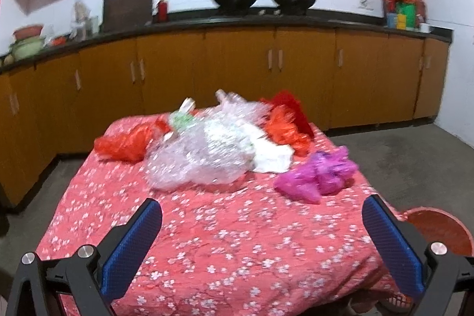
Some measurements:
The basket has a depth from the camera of 0.556 meters.
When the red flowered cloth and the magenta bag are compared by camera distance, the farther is the magenta bag.
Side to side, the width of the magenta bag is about 0.065 meters.
